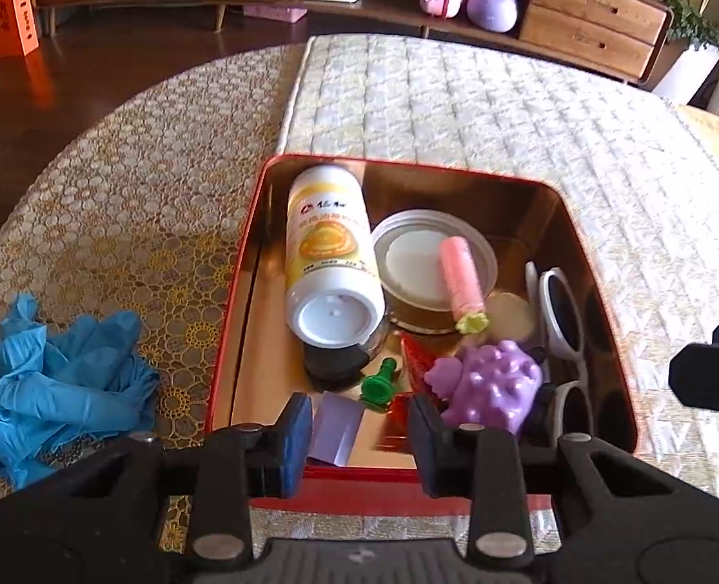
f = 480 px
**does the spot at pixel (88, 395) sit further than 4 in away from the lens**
yes

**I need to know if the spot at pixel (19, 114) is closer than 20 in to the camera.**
no

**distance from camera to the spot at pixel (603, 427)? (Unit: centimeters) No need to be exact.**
20 cm

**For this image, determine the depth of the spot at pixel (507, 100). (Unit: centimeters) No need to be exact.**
47 cm

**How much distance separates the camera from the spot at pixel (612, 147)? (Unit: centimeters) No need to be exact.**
44 cm

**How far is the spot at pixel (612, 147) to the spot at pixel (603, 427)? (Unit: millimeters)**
355 mm

